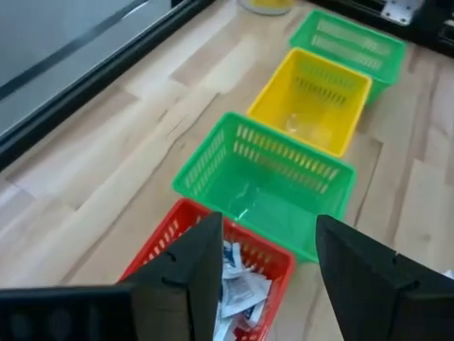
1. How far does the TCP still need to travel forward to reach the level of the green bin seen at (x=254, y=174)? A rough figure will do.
The green bin seen at (x=254, y=174): 9 inches.
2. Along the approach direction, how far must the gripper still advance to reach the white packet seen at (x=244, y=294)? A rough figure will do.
About 4 inches.
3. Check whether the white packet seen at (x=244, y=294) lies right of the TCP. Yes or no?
No.
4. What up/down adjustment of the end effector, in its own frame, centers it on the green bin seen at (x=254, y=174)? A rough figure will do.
You'd move 3 inches down.
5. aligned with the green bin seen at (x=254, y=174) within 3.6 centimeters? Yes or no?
No.
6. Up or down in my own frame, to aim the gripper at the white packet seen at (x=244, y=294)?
It's down in the gripper's frame.
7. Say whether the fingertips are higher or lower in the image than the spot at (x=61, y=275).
In the image, the fingertips appear higher than the spot at (x=61, y=275).
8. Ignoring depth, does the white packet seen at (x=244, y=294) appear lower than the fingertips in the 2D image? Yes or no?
Yes.
